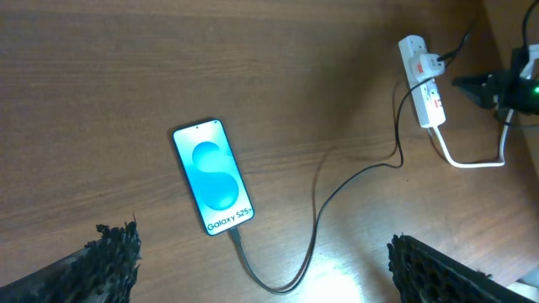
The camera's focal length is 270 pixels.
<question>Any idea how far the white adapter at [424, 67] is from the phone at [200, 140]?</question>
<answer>47.7 centimeters</answer>
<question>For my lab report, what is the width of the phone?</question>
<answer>7.4 centimeters</answer>
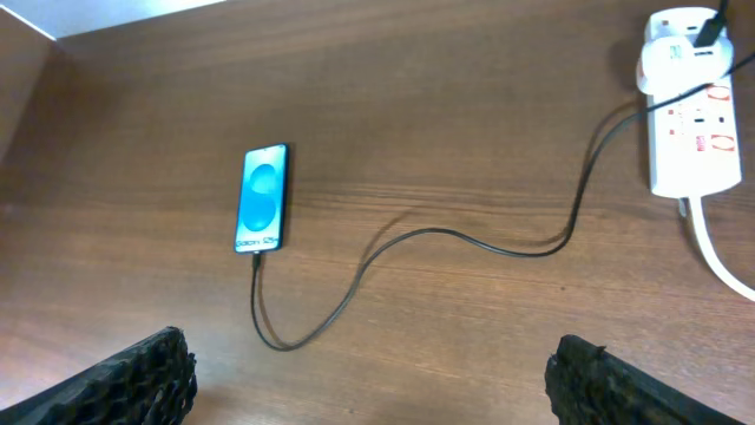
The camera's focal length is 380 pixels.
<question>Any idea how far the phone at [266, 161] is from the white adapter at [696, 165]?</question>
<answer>50.7 centimeters</answer>
